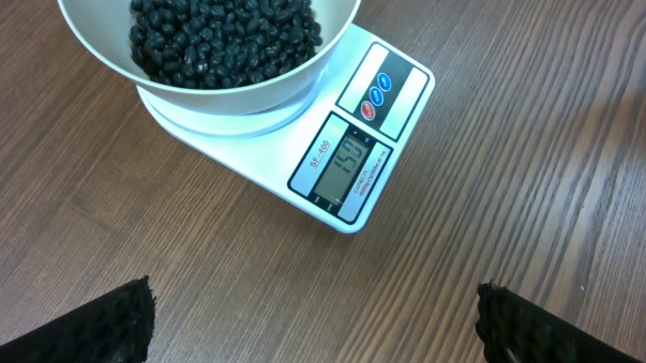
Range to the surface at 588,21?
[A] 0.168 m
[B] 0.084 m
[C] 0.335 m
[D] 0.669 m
C
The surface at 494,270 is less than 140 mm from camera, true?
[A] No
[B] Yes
A
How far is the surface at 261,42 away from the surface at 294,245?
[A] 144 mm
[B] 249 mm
A
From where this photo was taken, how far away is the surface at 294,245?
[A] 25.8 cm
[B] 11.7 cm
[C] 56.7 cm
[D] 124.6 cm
A
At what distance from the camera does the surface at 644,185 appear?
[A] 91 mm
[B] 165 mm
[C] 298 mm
C
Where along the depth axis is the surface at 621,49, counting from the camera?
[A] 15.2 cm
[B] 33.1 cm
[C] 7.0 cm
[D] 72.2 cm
B
